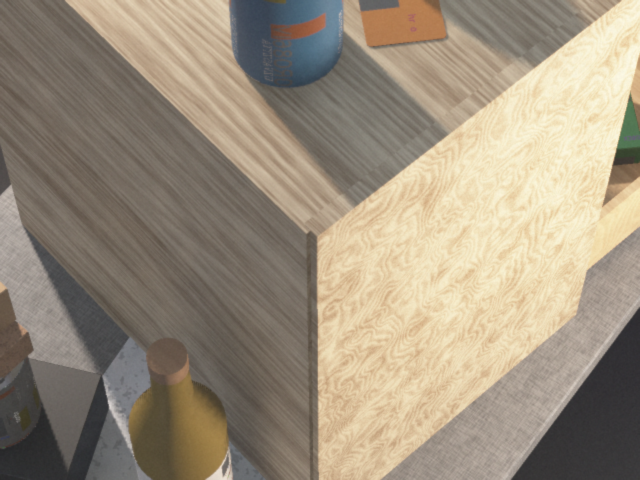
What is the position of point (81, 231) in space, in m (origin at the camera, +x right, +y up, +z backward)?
(-0.203, 0.007, -1.644)

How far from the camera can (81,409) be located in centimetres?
162.6

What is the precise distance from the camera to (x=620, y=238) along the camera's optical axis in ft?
5.787

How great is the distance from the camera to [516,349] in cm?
169.1

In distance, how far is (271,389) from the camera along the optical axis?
1485 mm

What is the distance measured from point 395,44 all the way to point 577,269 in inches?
17.16

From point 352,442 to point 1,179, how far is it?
1159 mm

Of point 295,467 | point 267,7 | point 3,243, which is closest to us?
point 267,7

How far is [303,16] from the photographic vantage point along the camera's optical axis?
119.9 centimetres

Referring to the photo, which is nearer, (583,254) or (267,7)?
(267,7)

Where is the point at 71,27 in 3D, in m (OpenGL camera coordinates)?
(-0.171, 0.147, -1.330)

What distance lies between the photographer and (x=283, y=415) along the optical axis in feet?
4.929

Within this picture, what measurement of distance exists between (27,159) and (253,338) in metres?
0.315

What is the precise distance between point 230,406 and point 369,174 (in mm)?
430

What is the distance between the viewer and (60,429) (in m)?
1.617

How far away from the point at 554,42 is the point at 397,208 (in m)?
0.153

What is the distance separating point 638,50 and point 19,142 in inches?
21.22

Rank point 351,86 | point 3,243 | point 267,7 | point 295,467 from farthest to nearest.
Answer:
point 3,243
point 295,467
point 351,86
point 267,7

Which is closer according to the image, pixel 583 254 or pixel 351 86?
pixel 351 86

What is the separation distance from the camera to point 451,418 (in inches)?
66.72

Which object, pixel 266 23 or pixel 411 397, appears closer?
pixel 266 23

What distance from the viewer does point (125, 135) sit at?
1.383 meters

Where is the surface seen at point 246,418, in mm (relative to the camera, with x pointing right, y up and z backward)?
(-61, -147, -1593)
